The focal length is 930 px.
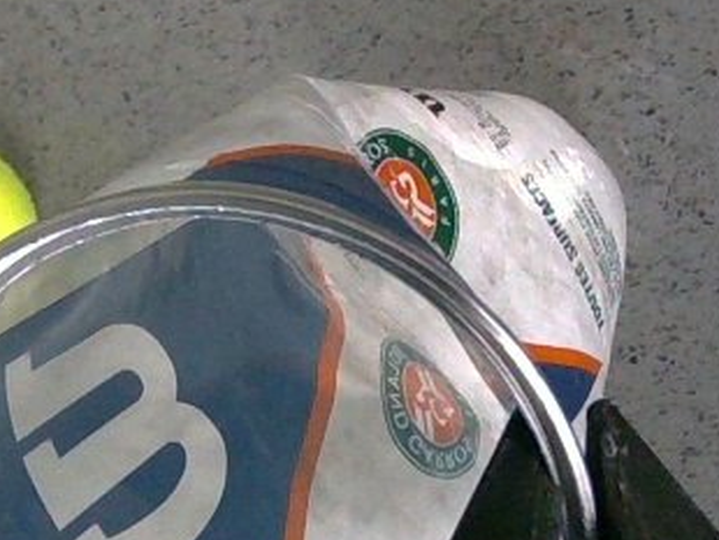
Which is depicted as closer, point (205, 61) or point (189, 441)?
point (189, 441)

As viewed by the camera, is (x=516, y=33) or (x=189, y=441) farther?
(x=516, y=33)

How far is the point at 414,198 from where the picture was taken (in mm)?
141

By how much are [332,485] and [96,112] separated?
247 millimetres

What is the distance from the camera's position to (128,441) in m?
0.128

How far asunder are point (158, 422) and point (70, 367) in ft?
0.046

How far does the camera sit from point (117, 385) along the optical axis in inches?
5.05

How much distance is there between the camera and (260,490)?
0.132m

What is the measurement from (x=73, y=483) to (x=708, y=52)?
0.218 m

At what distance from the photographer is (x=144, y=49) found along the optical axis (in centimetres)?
33.1

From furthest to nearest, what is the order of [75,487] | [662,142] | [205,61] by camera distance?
[205,61]
[662,142]
[75,487]

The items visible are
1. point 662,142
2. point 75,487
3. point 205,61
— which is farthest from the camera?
point 205,61

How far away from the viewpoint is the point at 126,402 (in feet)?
0.422

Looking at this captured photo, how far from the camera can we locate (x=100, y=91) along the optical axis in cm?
34.3

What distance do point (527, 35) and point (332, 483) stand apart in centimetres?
19.0

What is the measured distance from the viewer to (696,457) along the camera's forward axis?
290 millimetres

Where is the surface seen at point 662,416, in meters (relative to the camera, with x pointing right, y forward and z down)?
(0.097, 0.290, 0.047)

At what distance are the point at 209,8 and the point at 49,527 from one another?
231 millimetres

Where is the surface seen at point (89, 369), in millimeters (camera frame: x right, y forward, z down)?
(-35, 126, 13)

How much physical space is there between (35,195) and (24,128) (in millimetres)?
25

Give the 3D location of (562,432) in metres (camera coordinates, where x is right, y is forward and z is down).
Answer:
(0.019, 0.086, 0.015)

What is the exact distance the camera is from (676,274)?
28.0 cm

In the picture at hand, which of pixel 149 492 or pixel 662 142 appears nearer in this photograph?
pixel 149 492
